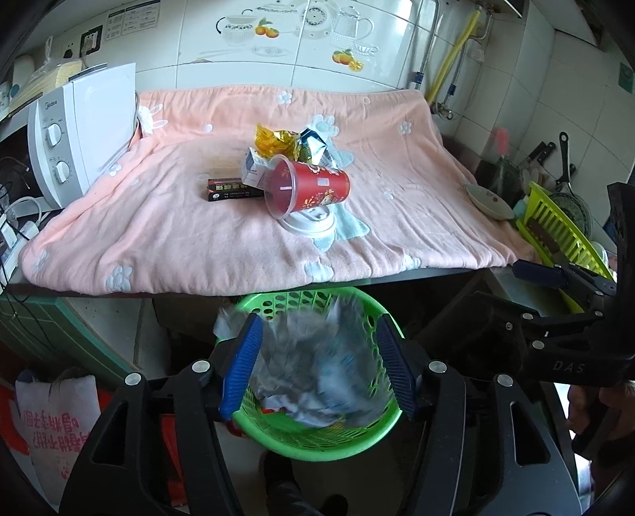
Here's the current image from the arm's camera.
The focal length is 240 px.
(1) How far apart are point x=416, y=168 and point x=385, y=339 in real space, point to point?
(A) 1213 mm
(B) 684 mm
Solution: B
(2) How far apart are point x=498, y=328 and point x=402, y=223 in real space, point to point?
(A) 479 mm
(B) 339 mm
(C) 675 mm
Solution: B
(3) How far apart are point x=147, y=263 and point x=152, y=309 in real space, point to point?
(A) 251 mm
(B) 540 mm
(C) 1162 mm
(D) 2501 mm
Solution: B
(4) point x=320, y=294 or point x=416, y=168 nearer to camera
(A) point x=320, y=294
(B) point x=416, y=168
Solution: A
(5) Is point x=147, y=263 out past 100 mm from the camera?
(A) Yes
(B) No
Solution: A
(6) what is distance of point x=402, y=223 to the camera
(A) 663 mm
(B) 1008 mm
(C) 437 mm
(D) 1531 mm
Solution: C
(7) which is deeper point x=498, y=328 or point x=152, y=309
(A) point x=498, y=328
(B) point x=152, y=309
Solution: B
